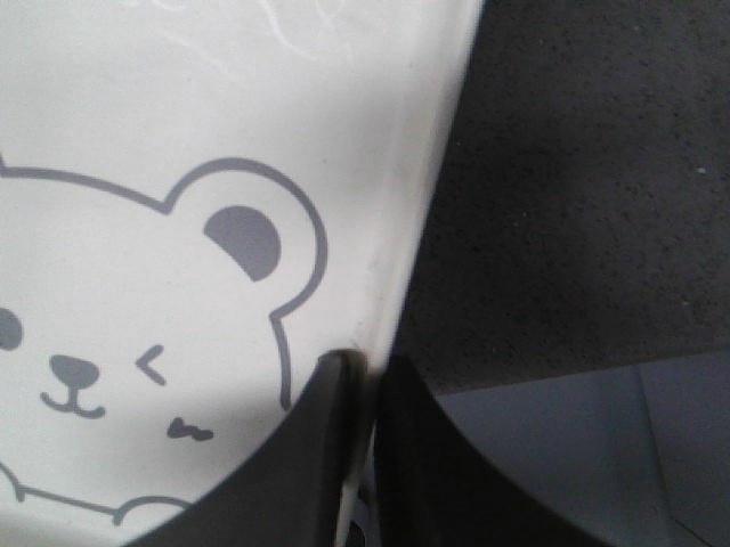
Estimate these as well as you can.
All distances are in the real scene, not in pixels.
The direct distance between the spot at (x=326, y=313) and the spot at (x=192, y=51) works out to 6.1 centimetres.
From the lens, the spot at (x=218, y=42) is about 11.5 centimetres away.
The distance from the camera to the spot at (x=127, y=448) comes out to 13.5 centimetres.
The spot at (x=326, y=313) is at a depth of 12.4 centimetres.
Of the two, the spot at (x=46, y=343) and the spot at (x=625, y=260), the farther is the spot at (x=625, y=260).
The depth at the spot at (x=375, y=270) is 12.3 centimetres.
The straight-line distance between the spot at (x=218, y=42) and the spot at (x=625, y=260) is 22.1 centimetres.
